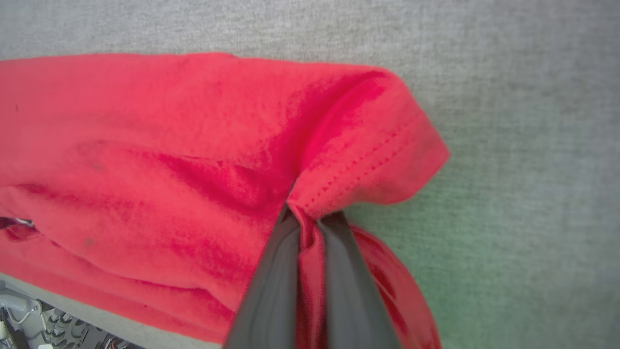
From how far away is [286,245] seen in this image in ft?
0.234

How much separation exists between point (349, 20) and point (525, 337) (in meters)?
0.135

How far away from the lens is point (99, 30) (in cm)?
11.6

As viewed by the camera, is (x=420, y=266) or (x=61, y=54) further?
(x=61, y=54)

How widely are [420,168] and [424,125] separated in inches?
0.58

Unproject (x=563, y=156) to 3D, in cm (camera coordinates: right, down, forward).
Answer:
(8.4, -0.6, 7.5)

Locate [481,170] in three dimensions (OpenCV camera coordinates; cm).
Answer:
(6.0, -0.1, 8.2)

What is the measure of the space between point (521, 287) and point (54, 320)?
667 mm

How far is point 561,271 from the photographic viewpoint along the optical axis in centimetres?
7.8

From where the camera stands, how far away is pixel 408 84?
0.279 feet

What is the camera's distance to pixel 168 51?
0.348ft

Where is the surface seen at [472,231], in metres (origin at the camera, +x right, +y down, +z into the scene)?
(0.059, 0.021, 0.084)

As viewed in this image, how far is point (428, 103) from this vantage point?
84 millimetres

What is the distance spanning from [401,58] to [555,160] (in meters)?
0.062

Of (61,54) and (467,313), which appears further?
(61,54)

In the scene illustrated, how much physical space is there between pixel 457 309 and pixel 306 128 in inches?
3.56

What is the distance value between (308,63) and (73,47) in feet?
0.445

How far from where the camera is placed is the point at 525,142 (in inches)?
3.06

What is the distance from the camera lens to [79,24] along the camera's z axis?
12.0 centimetres

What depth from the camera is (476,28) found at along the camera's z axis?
0.079 metres

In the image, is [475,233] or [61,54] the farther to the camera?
[61,54]
